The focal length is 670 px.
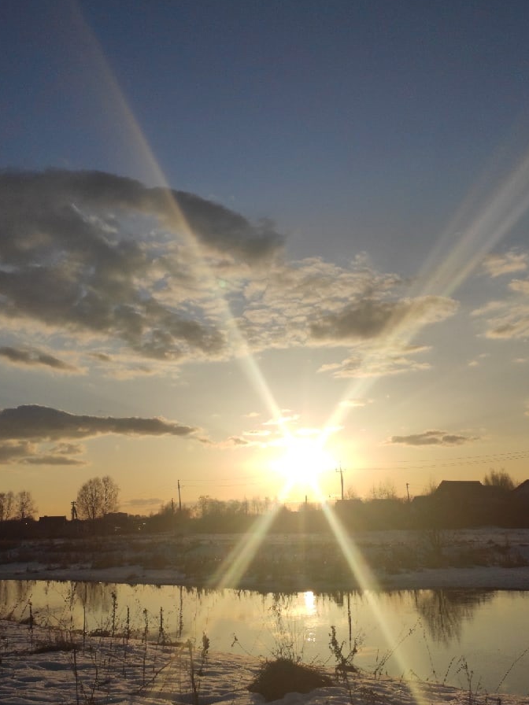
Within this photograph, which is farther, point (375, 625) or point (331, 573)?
point (331, 573)

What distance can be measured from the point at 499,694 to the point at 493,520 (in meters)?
67.7

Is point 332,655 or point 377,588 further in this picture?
point 377,588

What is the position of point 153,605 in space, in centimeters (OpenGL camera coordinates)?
(-419, -958, -2490)

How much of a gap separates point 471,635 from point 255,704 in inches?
375

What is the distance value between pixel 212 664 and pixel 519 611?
500 inches

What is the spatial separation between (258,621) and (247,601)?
610 centimetres

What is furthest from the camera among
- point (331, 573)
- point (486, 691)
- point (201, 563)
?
point (201, 563)

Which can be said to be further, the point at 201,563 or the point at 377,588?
the point at 201,563

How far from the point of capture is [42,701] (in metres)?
8.35

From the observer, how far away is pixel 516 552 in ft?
132

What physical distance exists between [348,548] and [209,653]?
37124mm

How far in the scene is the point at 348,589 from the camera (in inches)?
1151

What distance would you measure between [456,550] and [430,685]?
34.2 meters

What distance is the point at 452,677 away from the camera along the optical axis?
38.9 feet

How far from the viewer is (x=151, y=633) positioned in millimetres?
16783

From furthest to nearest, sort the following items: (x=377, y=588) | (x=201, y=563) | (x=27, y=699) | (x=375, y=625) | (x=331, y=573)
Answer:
(x=201, y=563)
(x=331, y=573)
(x=377, y=588)
(x=375, y=625)
(x=27, y=699)

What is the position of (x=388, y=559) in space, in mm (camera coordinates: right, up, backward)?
(7184, -12071, -38529)

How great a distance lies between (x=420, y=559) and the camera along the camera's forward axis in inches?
1494

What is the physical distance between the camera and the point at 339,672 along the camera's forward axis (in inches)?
430

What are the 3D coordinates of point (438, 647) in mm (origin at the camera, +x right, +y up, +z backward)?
(3911, -6678, -14897)

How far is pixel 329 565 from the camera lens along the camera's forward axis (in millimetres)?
37267

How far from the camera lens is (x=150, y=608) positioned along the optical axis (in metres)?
23.7
